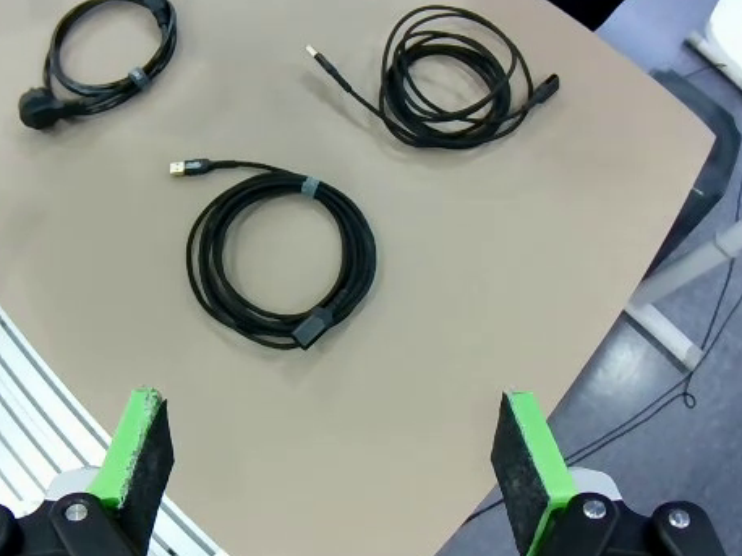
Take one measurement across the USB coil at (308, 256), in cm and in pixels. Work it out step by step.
Physical size ≈ 15.5 cm
Edge pixels: (186, 251), (375, 260)
Size in the image = √((375 − 186)² + (260 − 251)²) = 189 px
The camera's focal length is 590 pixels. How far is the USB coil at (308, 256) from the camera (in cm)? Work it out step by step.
Depth = focal length × physical size / size in the image = 590 × 15.5 / 189 = 48.4 cm
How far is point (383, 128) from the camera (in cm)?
51.0
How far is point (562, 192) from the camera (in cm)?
48.8
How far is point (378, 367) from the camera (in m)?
0.446
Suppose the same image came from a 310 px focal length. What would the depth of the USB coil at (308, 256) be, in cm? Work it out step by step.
Depth = focal length × physical size / size in the image = 310 × 15.5 / 189 = 25.4 cm
